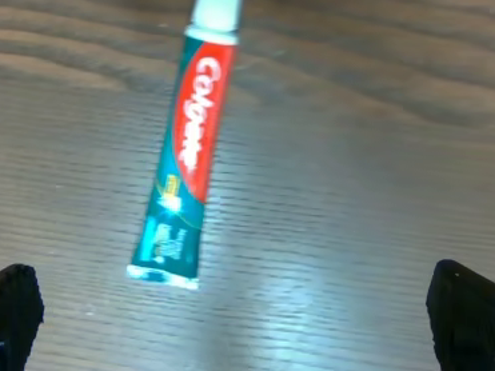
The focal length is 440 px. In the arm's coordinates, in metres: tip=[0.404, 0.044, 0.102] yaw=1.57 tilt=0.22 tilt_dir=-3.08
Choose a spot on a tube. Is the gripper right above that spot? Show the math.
Tube: at (187, 138)
Going straight down, the gripper lands at: (224, 148)
Offset right in the image: about -0.015 m
Offset up in the image: about 0.010 m
Image right, in the arm's axes = (cos(yaw), sin(yaw)) = (cos(1.57), sin(1.57)) = (0.001, 1.000)
Image up, in the arm's axes = (-sin(yaw), cos(yaw)) = (-1.000, 0.001)
Move = offset right * image right + offset up * image up = -0.015 * (0.001, 1.000) + 0.010 * (-1.000, 0.001) = (-0.010, -0.015) m
New position = tip + move = (0.404, 0.044) + (-0.010, -0.015) = (0.394, 0.029) m
Distance to move = sqrt((-0.010)^2 + (-0.015)^2) = 0.018 m
Lined up (within 0.02 m)? 0.018 < 0.02, so yes
